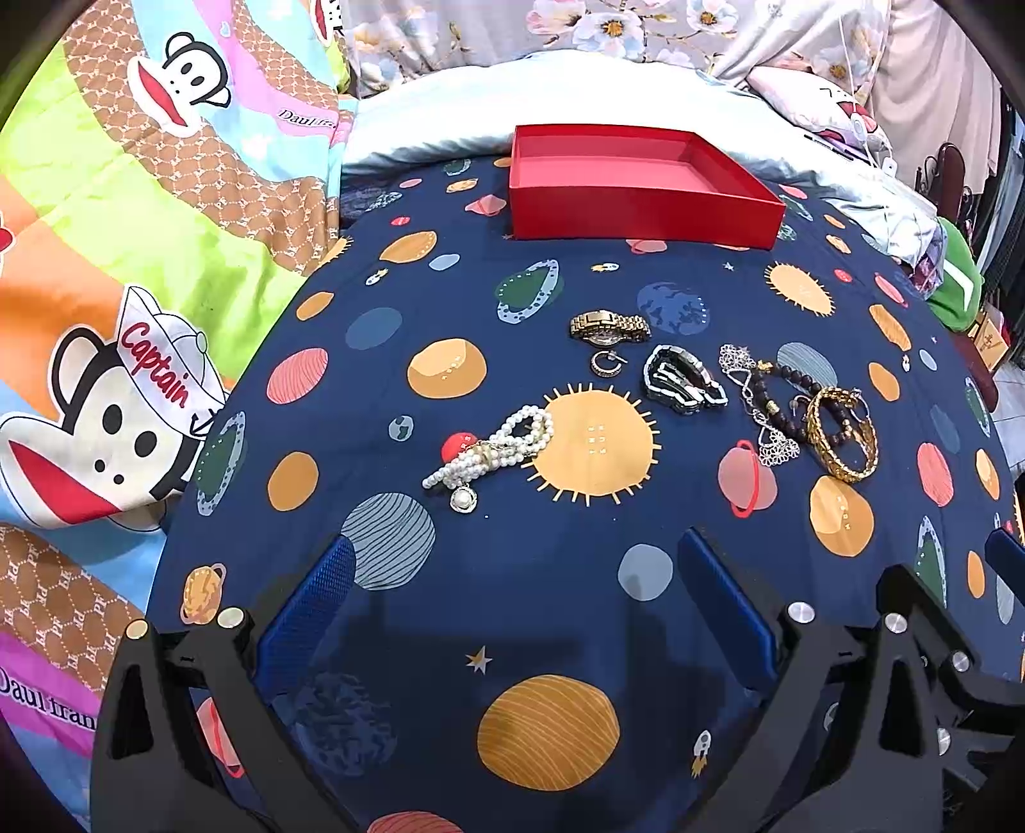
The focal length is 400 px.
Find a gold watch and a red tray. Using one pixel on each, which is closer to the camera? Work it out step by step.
Gold watch: pixel (603, 328), depth: about 22.3 cm
Red tray: pixel (574, 186), depth: about 26.0 cm
Depths: 22.3 < 26.0
Closer: gold watch
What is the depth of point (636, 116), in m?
0.467
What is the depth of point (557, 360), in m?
0.223
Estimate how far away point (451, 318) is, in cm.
25.2
